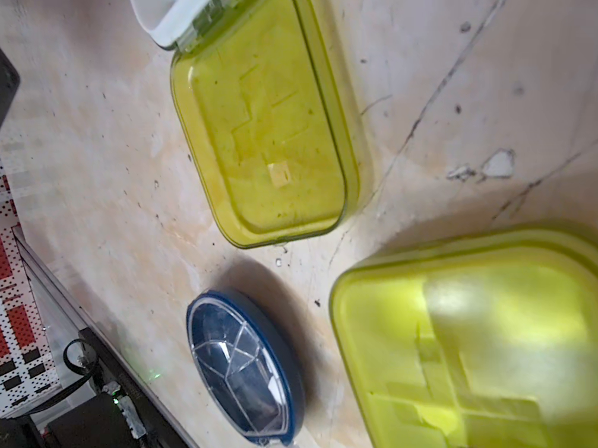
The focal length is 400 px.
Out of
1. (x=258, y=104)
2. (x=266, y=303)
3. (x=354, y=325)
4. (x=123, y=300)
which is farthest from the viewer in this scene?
(x=123, y=300)

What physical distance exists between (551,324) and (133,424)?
0.337 m

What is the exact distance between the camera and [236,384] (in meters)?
0.180

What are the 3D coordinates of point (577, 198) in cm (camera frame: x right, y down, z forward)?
(5.8, -0.5, 8.5)

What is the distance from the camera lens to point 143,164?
8.43 inches

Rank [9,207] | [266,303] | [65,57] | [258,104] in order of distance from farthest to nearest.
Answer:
[9,207] → [65,57] → [266,303] → [258,104]

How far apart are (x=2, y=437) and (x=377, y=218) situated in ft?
1.081

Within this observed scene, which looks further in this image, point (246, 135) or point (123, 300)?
point (123, 300)

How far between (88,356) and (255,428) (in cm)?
27.7

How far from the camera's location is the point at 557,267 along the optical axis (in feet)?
0.248

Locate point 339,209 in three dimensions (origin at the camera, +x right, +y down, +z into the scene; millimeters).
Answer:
(12, -4, 125)

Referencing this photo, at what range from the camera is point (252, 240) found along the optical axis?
158 millimetres

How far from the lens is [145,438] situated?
326 mm

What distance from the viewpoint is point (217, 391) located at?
0.193 meters

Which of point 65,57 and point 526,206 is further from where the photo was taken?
point 65,57

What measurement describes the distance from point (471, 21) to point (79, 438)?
36.4 centimetres

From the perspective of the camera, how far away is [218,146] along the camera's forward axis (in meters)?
0.160

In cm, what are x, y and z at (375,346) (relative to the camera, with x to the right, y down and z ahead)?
(2.1, 3.2, 10.8)

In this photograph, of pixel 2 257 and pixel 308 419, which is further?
pixel 2 257

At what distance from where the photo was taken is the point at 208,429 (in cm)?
25.7

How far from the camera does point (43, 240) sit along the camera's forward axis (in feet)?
1.365

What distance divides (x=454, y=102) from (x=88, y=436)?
351mm
